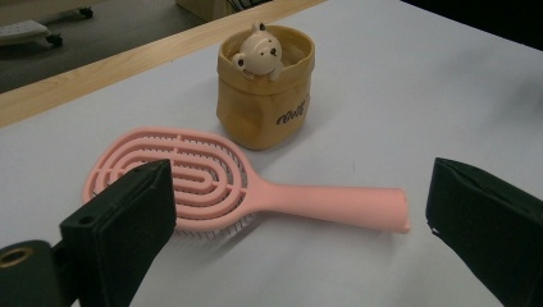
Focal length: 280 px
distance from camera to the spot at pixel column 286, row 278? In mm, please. Its depth is about 179 mm.
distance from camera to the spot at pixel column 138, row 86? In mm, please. Its depth is about 304 mm.
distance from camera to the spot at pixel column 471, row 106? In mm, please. Its depth is about 298 mm.
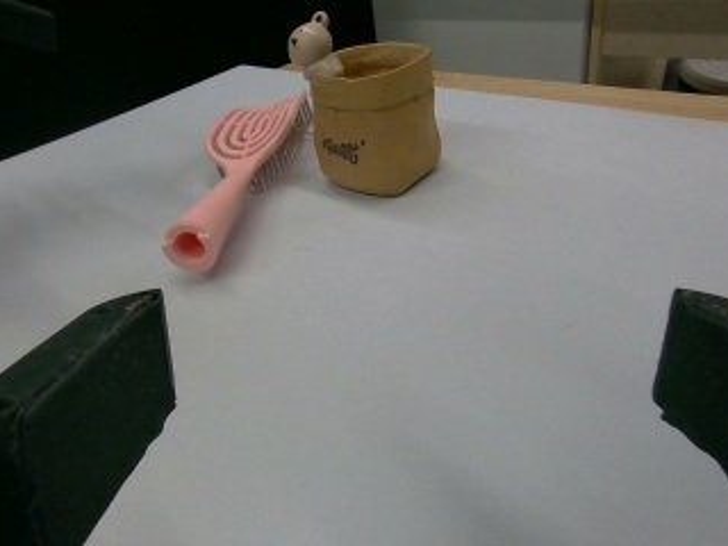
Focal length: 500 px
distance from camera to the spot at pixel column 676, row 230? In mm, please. Its depth is about 238 mm.
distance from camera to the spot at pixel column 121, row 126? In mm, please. Its depth is about 563 mm.
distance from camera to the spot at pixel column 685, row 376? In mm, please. Its depth is about 79 mm.
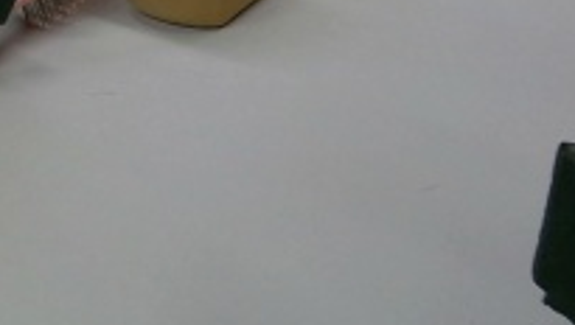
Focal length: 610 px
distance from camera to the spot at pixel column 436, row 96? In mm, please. Its depth is about 253 mm.
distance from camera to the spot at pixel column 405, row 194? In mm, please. Its depth is about 214 mm.
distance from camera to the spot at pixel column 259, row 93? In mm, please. Its depth is about 265 mm.
